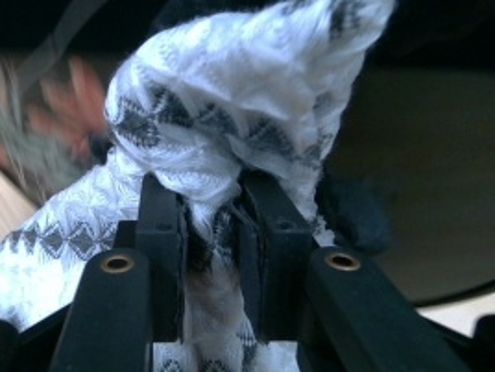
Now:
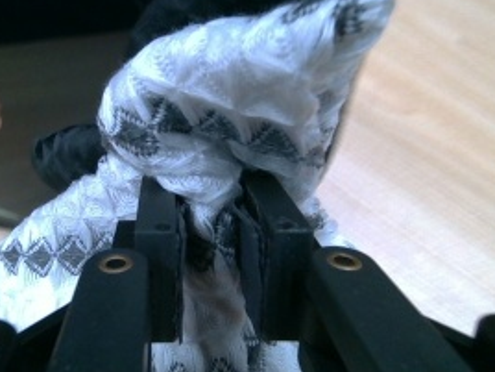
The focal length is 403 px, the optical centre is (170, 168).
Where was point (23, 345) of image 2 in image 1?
on the gripper
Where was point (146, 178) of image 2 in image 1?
moved
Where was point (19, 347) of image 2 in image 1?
on the gripper
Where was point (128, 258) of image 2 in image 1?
on the gripper
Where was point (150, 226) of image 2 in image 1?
on the gripper
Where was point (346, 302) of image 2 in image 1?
on the gripper
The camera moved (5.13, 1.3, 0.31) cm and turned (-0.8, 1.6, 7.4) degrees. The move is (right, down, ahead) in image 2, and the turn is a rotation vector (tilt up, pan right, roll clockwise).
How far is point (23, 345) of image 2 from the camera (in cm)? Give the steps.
In image 1: it moves with the camera, so can't triangulate
Depth by eye ≈ 5.9 cm
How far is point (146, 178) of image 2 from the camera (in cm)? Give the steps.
In image 1: it moved, so can't triangulate
Depth by eye ≈ 9.3 cm
